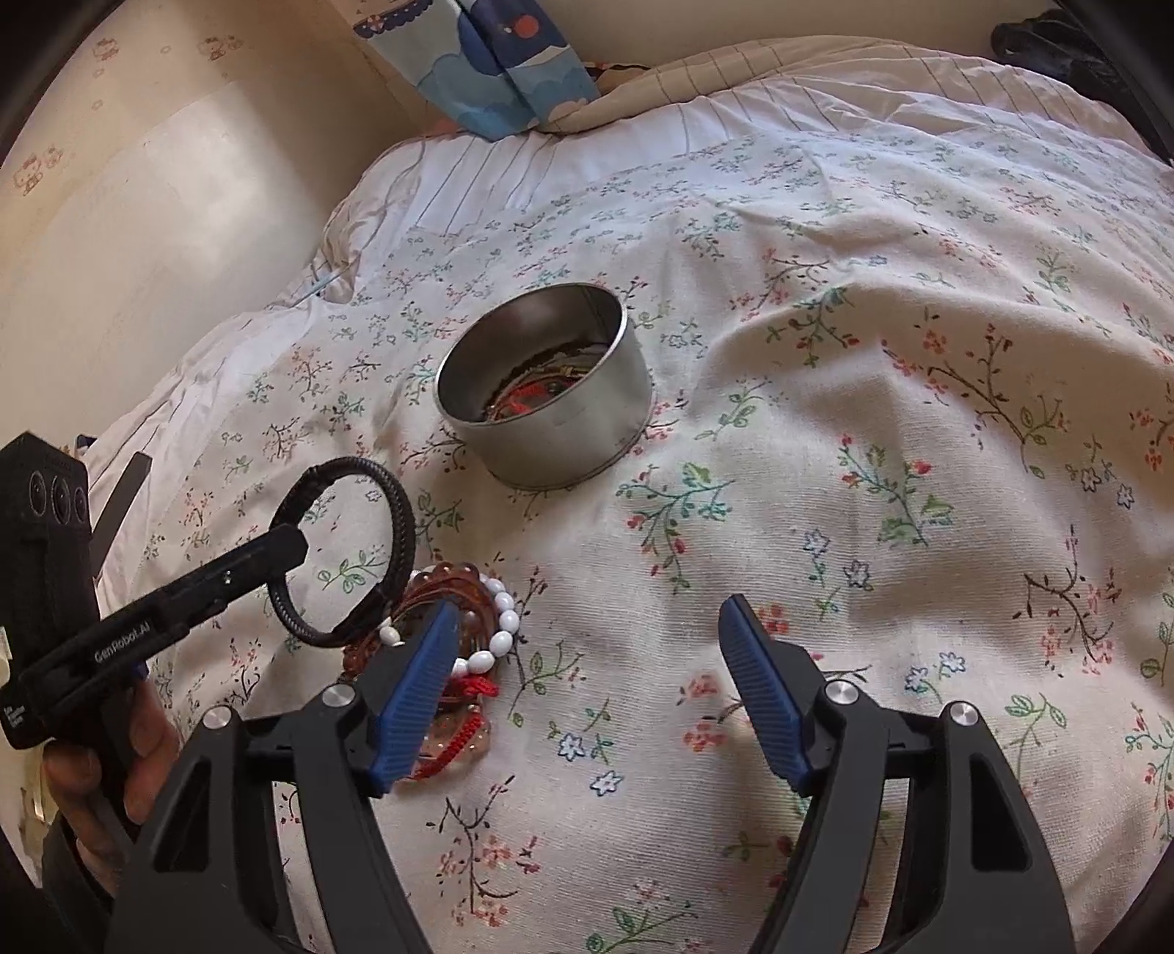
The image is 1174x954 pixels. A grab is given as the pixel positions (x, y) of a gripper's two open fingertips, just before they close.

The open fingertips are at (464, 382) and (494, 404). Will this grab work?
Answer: No

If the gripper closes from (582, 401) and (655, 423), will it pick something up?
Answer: Yes

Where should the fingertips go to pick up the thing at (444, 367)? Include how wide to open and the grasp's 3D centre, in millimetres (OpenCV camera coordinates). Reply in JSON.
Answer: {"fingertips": [[449, 450], [495, 418]], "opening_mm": 29, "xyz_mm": [-59, -30, 222]}

